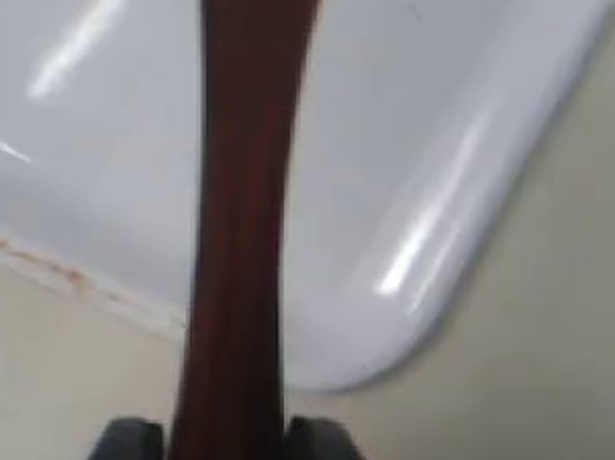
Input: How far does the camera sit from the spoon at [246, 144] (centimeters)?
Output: 9.2 cm.
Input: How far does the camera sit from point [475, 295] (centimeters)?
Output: 25.4 cm.
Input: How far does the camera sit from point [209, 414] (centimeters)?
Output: 10.4 cm.
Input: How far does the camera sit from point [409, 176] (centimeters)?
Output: 23.7 cm.
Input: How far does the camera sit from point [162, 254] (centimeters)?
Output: 21.3 cm.
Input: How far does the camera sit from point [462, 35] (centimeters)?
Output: 23.5 cm.
